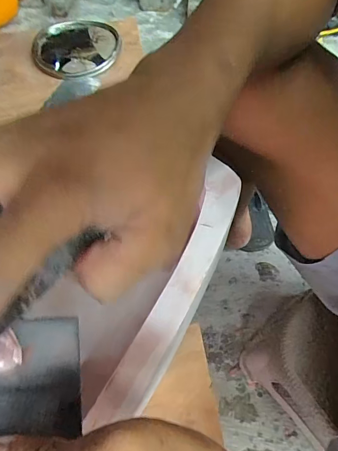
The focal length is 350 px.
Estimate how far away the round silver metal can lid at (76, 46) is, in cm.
63.1
